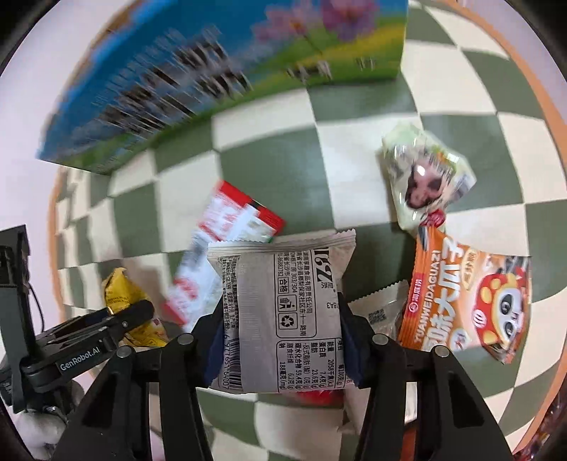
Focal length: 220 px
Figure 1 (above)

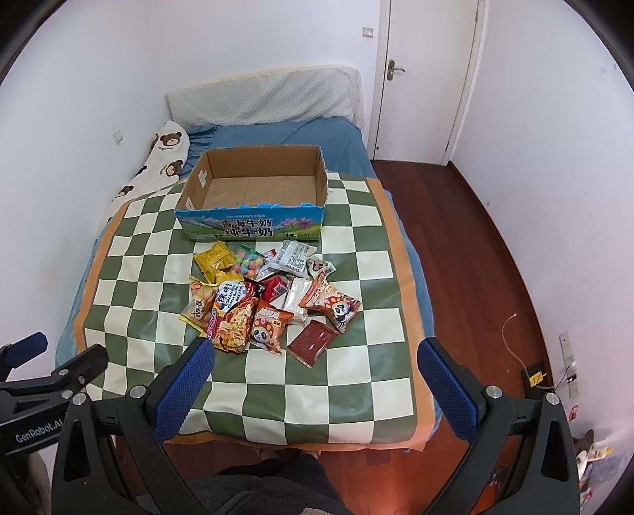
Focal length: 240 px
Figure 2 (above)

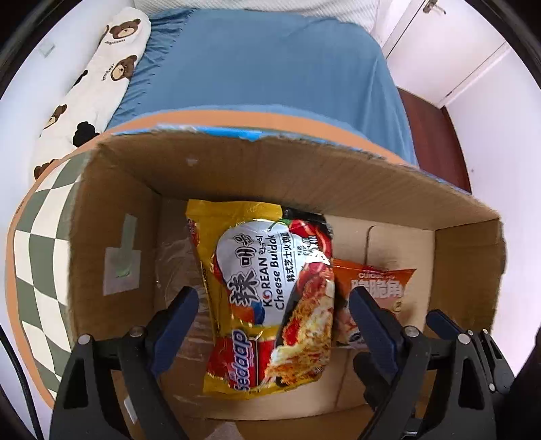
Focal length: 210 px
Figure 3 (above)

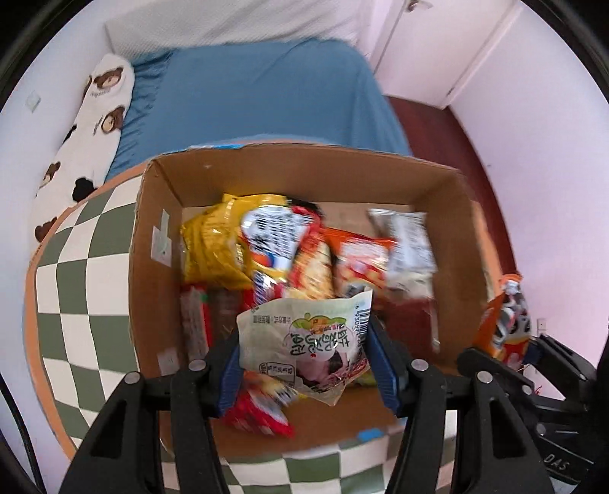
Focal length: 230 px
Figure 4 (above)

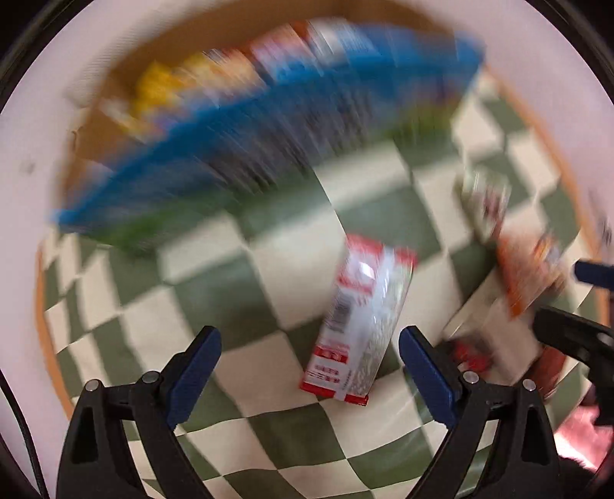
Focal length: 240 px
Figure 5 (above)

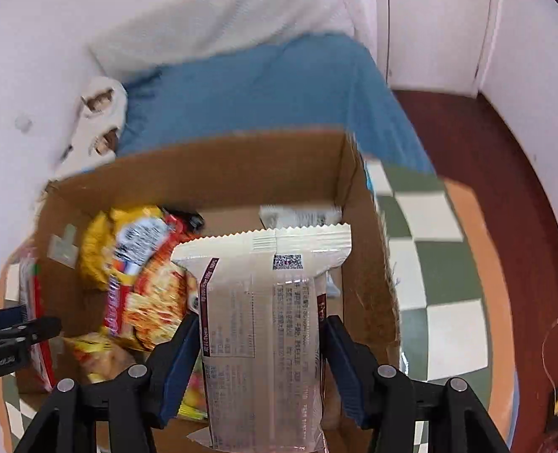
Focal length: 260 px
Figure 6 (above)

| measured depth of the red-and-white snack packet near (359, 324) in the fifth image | 16.0 centimetres |
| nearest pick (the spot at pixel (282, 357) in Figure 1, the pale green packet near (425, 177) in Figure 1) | the spot at pixel (282, 357) in Figure 1 |
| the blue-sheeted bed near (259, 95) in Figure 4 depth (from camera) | 74.3 centimetres |
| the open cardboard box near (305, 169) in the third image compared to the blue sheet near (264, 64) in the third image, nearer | the open cardboard box |
